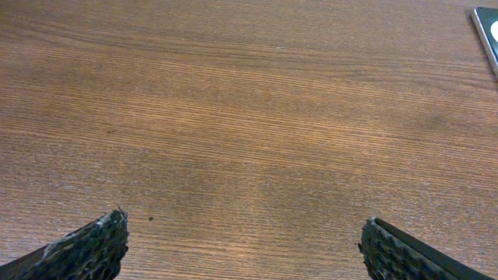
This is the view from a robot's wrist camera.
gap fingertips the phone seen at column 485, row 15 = 39 cm.
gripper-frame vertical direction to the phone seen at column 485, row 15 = Up.
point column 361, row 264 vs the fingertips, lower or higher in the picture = Lower.
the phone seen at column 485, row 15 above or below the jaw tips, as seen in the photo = Above.
